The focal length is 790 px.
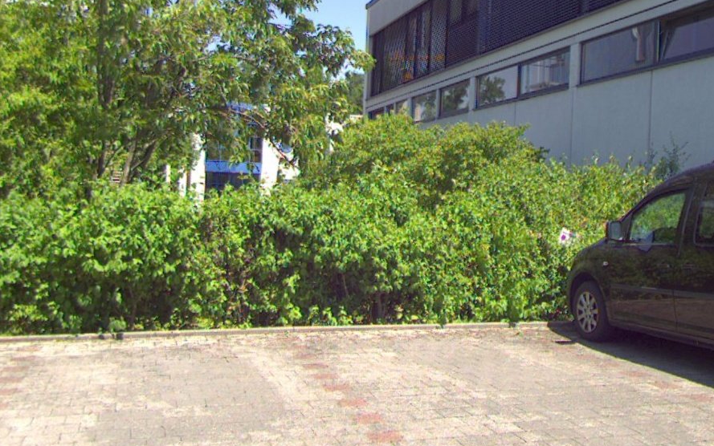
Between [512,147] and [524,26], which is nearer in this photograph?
[512,147]

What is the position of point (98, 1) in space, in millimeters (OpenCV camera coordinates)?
(-2675, -2211, 8184)

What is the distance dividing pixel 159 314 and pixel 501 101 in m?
14.3

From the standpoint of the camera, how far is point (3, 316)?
25.8 feet

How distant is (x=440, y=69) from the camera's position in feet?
82.9

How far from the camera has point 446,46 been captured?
25.5 metres

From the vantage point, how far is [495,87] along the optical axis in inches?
920

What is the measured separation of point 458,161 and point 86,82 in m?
10.2

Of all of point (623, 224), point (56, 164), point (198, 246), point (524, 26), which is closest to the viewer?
point (623, 224)

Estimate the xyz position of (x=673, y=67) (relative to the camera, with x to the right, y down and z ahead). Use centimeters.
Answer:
(581, -273, 1422)

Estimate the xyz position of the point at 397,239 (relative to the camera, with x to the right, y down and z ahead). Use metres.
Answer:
(0.45, 0.17, 8.74)

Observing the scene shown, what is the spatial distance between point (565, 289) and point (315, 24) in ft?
18.0

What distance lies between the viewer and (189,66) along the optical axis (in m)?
11.1

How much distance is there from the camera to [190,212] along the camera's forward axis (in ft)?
27.2

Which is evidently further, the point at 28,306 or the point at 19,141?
the point at 19,141

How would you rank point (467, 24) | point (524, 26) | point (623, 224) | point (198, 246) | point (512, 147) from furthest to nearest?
point (467, 24) > point (524, 26) > point (512, 147) > point (198, 246) > point (623, 224)

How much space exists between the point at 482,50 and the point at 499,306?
47.1ft

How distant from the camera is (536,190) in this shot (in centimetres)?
1151

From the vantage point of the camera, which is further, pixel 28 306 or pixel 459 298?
pixel 459 298

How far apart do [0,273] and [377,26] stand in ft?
88.4

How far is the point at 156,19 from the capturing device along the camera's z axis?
8751 millimetres

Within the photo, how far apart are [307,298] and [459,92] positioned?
18576 millimetres

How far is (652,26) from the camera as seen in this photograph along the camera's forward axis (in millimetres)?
14857
